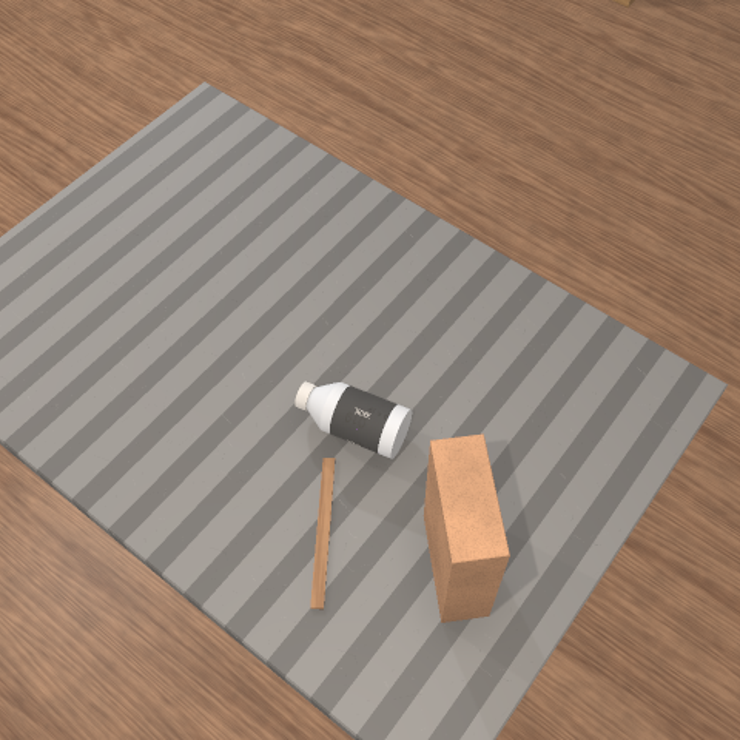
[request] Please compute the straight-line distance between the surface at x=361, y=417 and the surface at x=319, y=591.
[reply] 7.2 in
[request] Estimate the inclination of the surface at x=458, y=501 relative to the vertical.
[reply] 90°
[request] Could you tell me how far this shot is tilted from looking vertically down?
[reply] 32°
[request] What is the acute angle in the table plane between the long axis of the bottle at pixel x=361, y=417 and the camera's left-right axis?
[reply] 25°
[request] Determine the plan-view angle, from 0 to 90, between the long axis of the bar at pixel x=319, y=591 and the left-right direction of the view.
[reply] 87°
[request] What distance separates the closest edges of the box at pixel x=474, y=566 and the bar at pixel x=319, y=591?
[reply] 3.8 in
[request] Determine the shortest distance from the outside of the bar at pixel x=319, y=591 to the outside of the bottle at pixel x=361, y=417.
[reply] 0.9 in
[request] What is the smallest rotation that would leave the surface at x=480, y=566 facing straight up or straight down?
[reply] 89°
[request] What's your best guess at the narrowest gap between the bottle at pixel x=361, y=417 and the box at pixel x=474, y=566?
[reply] 2.6 in
